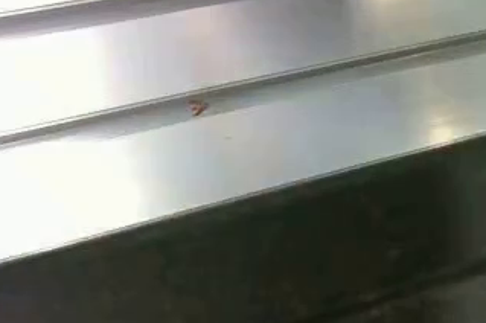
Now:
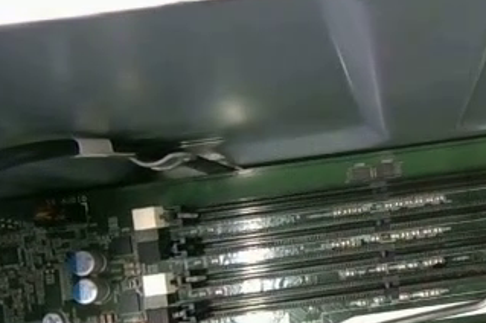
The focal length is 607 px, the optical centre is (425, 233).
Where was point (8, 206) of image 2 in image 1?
out of view
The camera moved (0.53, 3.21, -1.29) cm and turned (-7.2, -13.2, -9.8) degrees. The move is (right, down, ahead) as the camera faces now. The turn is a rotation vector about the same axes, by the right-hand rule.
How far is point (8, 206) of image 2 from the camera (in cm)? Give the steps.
Match in image 1: out of view, so can't triangulate
Depth ≈ 19.6 cm
